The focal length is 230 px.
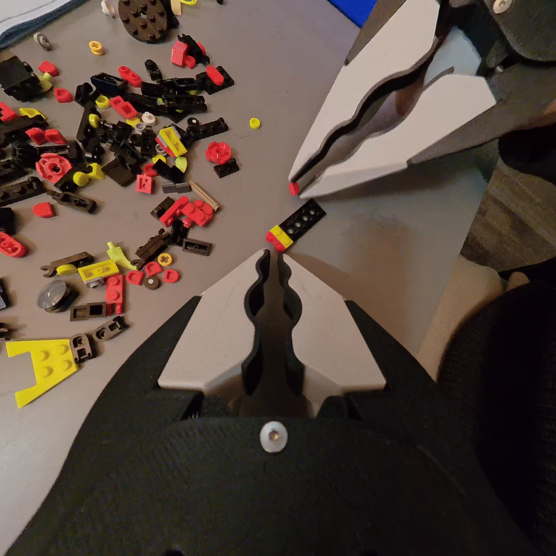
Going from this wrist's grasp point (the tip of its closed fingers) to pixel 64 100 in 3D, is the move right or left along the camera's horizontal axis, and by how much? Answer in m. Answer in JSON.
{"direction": "left", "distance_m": 0.134}

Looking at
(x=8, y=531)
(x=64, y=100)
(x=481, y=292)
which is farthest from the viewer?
(x=481, y=292)

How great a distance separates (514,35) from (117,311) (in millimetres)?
221

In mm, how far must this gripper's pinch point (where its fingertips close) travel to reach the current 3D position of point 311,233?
36

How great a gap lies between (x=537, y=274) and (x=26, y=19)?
1.487 feet

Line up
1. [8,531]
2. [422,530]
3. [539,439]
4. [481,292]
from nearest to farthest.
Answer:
[422,530] → [8,531] → [539,439] → [481,292]

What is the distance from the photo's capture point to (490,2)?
98 millimetres

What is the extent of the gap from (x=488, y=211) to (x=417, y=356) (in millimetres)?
1599

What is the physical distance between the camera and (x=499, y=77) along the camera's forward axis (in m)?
0.105

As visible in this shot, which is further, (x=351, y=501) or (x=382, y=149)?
(x=382, y=149)

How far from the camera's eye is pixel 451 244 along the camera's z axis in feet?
0.667

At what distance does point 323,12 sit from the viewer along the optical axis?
23.4 centimetres

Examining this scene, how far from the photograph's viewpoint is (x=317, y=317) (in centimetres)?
8.7

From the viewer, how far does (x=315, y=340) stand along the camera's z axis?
0.078m

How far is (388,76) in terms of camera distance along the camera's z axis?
11.8 cm

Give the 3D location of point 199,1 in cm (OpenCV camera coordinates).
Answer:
(-6.6, -23.2, 19.6)

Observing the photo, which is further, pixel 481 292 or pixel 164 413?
pixel 481 292

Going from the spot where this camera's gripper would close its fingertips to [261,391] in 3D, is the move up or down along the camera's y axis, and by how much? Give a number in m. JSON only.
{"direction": "down", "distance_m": 0.081}

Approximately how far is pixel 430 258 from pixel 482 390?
101mm

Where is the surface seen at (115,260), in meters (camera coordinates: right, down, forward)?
(-0.092, -0.010, 0.132)

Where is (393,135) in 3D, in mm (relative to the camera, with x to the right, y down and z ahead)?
(61, -76, 124)

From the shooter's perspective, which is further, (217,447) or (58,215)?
(58,215)

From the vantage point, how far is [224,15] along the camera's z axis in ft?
0.656

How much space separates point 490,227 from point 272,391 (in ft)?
5.428

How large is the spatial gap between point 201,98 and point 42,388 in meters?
0.198

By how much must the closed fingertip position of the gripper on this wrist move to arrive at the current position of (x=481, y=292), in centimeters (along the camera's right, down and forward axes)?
(19.9, 2.9, 7.6)

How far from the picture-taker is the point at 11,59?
0.442 feet
